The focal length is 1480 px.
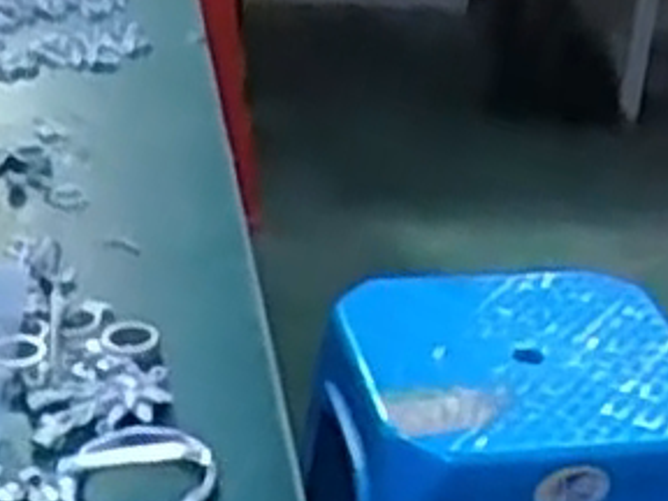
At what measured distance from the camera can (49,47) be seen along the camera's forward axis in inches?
41.29

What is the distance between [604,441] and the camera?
41.54 inches

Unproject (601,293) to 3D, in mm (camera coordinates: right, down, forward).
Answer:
(228, 36, 1248)

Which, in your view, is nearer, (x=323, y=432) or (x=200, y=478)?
(x=200, y=478)

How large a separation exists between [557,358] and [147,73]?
1.256ft

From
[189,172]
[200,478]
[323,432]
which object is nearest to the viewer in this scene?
[200,478]

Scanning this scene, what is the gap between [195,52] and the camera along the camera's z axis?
1.041 meters

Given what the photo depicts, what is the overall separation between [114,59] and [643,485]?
1.574 feet

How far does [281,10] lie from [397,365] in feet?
5.676

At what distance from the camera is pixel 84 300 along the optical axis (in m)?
0.716

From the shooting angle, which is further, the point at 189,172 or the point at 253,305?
the point at 189,172

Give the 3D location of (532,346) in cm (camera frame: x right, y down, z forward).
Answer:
(15.6, 7.5, 115.2)

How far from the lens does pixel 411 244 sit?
2192mm

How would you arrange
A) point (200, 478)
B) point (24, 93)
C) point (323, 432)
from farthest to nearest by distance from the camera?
point (323, 432) > point (24, 93) > point (200, 478)

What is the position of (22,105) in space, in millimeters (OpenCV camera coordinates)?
(-193, -89, 945)

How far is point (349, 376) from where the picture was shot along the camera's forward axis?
1213mm

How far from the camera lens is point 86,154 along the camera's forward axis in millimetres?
872

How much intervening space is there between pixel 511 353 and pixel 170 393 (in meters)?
0.541

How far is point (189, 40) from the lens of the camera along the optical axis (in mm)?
1050

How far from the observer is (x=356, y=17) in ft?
8.311

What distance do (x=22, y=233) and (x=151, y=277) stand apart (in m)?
0.085

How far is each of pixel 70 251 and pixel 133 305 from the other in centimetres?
6.4

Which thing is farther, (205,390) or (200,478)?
(205,390)
